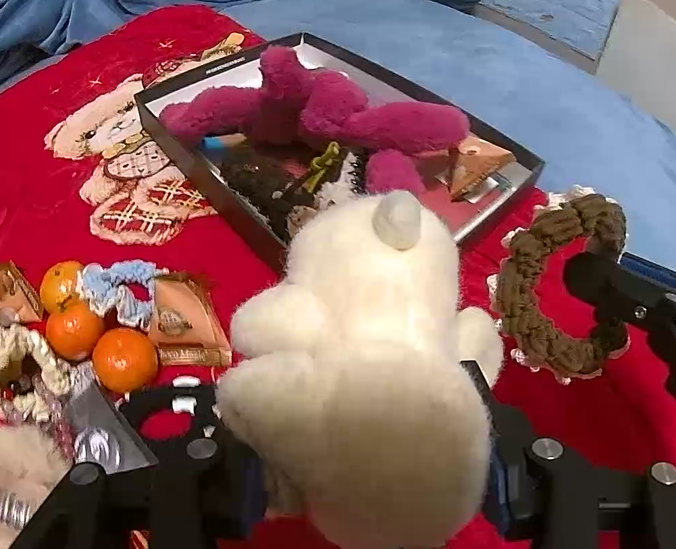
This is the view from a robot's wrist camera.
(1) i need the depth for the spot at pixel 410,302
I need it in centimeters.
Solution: 9.3 centimeters
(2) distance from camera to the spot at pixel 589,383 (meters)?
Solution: 0.224 meters
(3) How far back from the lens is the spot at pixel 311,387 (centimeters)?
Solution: 7.8 centimeters
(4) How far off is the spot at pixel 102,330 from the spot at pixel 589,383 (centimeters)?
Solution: 30.1 centimeters
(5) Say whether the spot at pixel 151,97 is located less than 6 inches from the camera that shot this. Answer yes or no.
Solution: No
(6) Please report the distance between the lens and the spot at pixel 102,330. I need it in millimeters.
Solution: 212 millimeters
